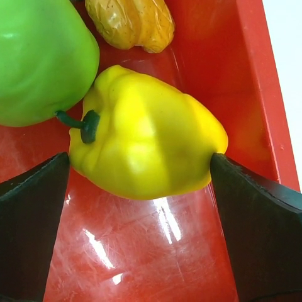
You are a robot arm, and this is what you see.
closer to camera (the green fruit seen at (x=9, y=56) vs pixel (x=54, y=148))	green fruit seen at (x=9, y=56)
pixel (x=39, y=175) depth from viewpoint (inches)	4.0
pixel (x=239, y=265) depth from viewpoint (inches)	4.1
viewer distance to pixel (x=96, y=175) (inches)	5.0
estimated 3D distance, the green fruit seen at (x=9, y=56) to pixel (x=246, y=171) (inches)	4.3
